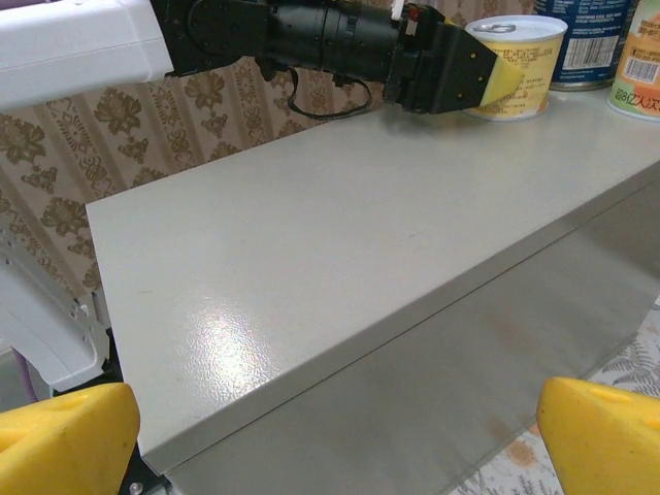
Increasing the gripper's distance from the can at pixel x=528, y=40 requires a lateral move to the left.
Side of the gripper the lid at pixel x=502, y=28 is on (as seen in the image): right
